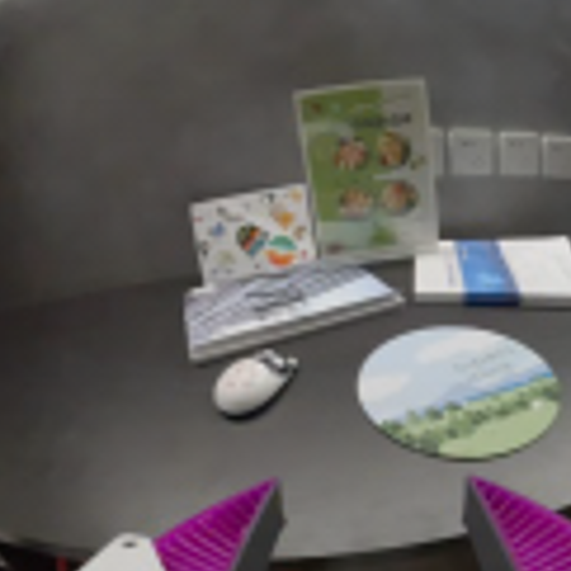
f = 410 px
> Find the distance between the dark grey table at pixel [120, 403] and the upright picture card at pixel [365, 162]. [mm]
517
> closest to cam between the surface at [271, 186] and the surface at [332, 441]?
surface at [332, 441]
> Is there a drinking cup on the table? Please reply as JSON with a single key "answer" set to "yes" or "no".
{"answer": "no"}
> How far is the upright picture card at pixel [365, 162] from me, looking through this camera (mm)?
659
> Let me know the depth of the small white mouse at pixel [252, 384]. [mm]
412
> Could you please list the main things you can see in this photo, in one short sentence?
I can see a white mouse, an oval landscape mat, two upright picture cards, a flat box or book, a white item with a blue band, wall sockets or switches, and a gripper's purple jaws on or around a dark table.
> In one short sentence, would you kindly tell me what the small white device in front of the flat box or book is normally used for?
It looks like a computer mouse, which is normally used to move a pointer and click on things on a screen.
